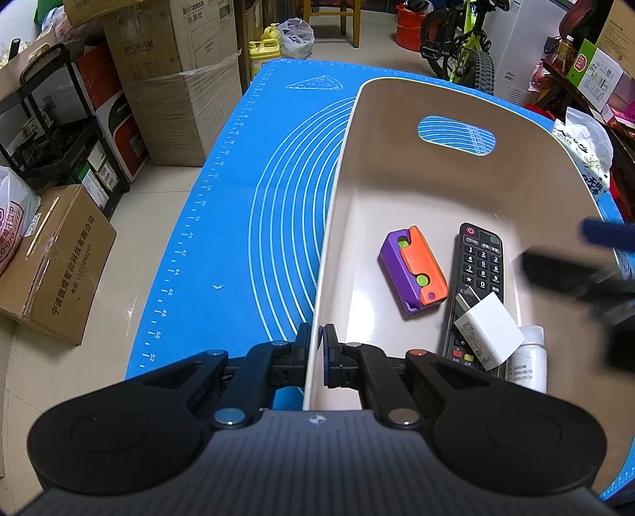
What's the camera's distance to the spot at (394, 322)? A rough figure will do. ~22 centimeters
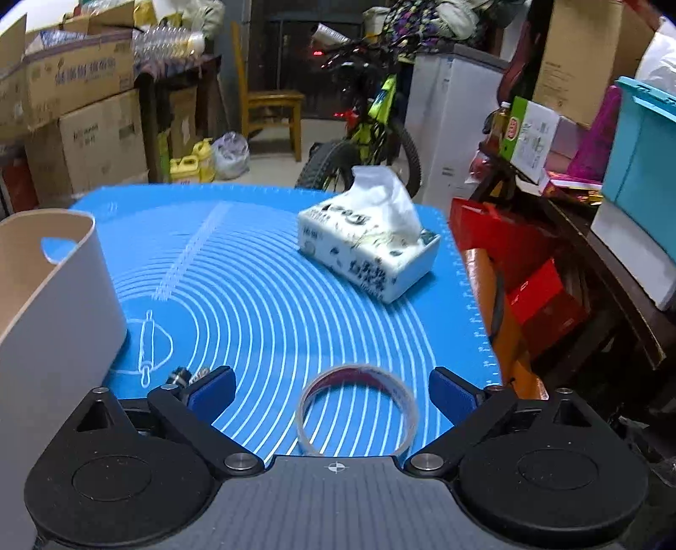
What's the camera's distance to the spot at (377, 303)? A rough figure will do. ~31 centimeters
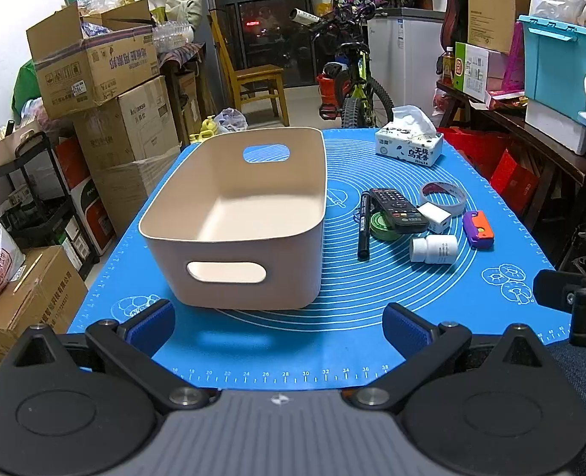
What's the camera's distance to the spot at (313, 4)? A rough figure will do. ~237 centimeters
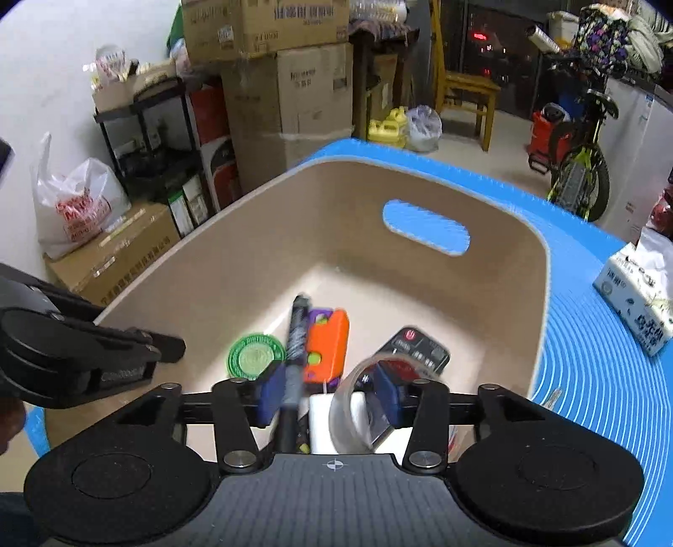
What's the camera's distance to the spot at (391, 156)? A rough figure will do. ~51 centimeters
